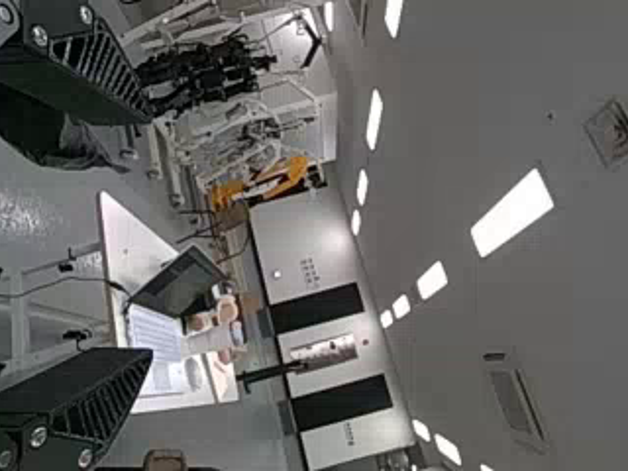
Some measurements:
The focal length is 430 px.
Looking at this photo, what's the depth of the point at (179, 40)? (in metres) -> 3.545 m
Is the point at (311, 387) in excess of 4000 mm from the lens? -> yes
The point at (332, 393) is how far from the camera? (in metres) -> 8.147 m
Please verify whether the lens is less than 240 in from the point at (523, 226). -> yes
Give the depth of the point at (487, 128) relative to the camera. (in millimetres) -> 3111 mm
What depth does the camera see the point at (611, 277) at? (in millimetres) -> 2291 mm
